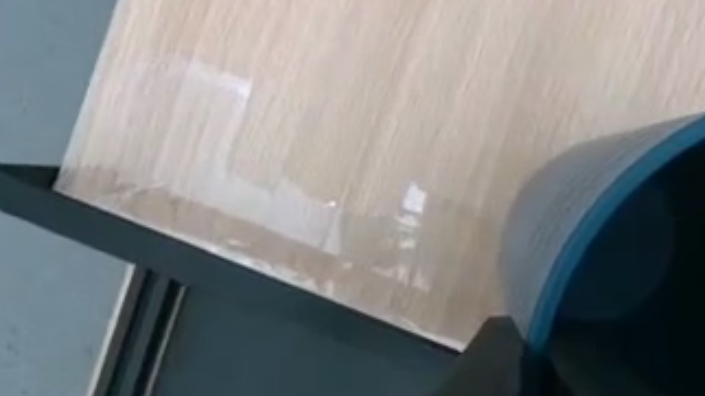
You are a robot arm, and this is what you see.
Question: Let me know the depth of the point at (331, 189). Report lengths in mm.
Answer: 229

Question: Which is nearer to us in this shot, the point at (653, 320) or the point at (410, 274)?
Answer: point at (653, 320)

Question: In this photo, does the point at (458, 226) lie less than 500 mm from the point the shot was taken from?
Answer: Yes.

